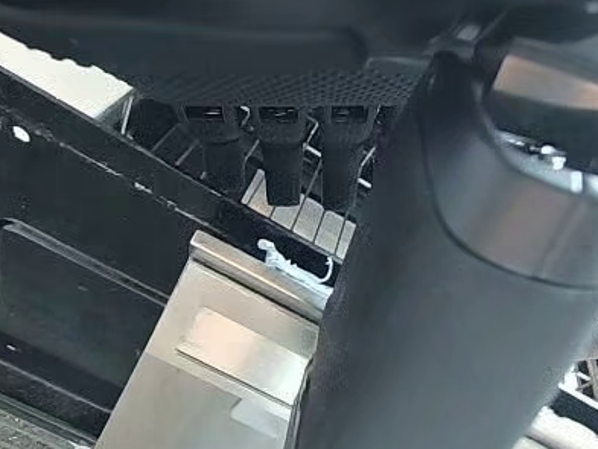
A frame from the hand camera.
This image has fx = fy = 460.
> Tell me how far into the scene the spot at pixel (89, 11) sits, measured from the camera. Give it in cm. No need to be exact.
5 cm.
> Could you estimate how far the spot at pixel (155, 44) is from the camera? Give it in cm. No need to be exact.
6 cm.
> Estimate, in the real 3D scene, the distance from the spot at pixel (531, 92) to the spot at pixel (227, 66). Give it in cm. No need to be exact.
4 cm.
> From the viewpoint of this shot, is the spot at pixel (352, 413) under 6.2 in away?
Yes.
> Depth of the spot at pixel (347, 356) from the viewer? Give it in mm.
74 mm.
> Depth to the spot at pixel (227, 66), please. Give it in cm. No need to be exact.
7 cm.
